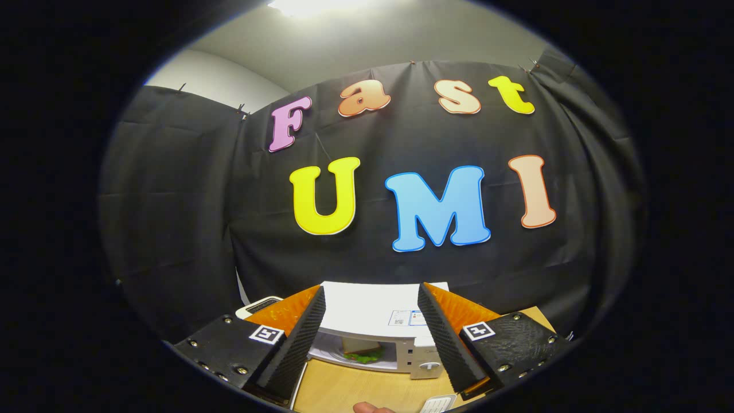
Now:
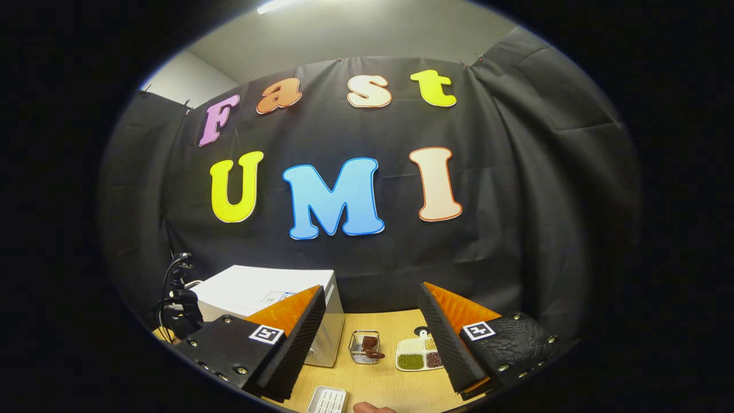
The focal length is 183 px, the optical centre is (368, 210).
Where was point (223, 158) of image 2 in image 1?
[305, 164]
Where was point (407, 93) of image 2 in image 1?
[491, 100]
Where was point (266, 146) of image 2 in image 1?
[360, 152]
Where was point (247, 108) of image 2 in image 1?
[324, 111]
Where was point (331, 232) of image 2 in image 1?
[439, 242]
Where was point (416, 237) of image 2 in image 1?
[516, 244]
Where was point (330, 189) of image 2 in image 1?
[439, 198]
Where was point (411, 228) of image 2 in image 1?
[511, 235]
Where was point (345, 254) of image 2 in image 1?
[450, 265]
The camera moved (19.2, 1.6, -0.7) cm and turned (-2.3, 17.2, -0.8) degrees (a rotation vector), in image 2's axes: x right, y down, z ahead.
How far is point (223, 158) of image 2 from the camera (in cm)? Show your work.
Match in image 1: (305, 164)
Lens distortion: too large to triangulate
Estimated depth ~ 59.9 cm
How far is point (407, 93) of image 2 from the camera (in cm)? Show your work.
Match in image 1: (491, 100)
Lens distortion: too large to triangulate
Estimated depth ~ 62.1 cm
